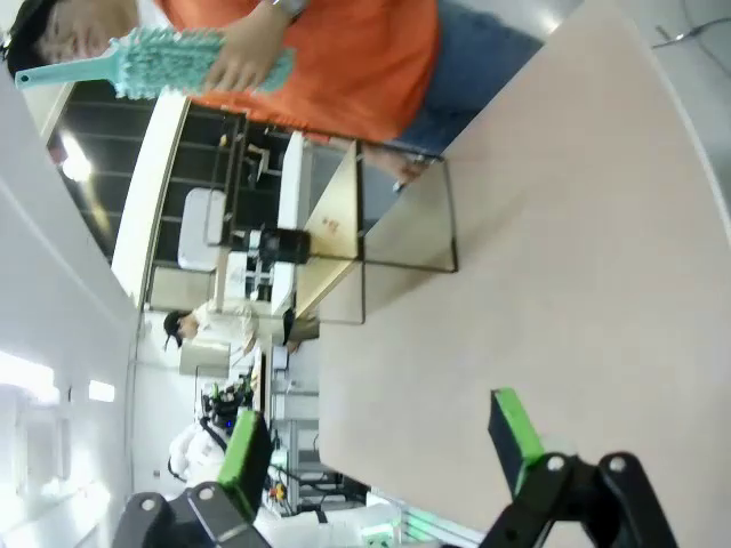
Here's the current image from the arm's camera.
Given 100 cm, is the spot at pixel [447, 83] nearer the camera than that? True or false?
Answer:
True.
What is the distance between the camera and the spot at pixel [693, 206]?
Answer:
About 25.9 cm.
Please tell me the depth of the spot at pixel [472, 194] as seen from the camera.
Answer:
About 68.3 cm.
Is the spot at pixel [161, 172] more remote from the camera than the spot at pixel [672, 351]? True or false?
Answer:
True.
For the spot at pixel [691, 248] and the spot at pixel [386, 104], whose distance to the camera is larger?
Answer:
The spot at pixel [386, 104].
What is the direct line distance between the spot at pixel [447, 83] and the spot at pixel [386, 104]?
Answer:
About 12.9 cm.
